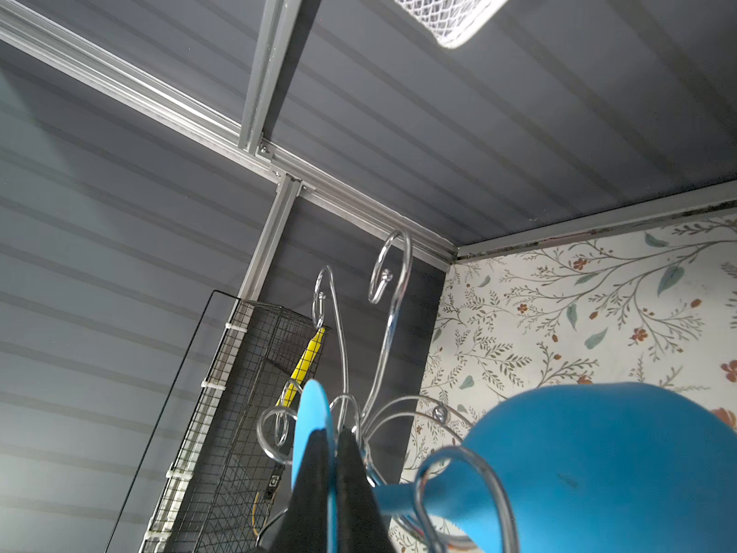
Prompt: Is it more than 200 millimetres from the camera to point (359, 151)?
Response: Yes

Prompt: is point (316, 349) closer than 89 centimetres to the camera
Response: Yes

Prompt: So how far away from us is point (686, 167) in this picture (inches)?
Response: Approximately 14.7 inches

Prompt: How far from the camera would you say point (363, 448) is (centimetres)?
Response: Approximately 57.0 centimetres

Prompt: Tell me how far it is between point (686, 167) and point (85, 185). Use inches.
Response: Approximately 30.3 inches

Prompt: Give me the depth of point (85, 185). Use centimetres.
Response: Approximately 42.2 centimetres

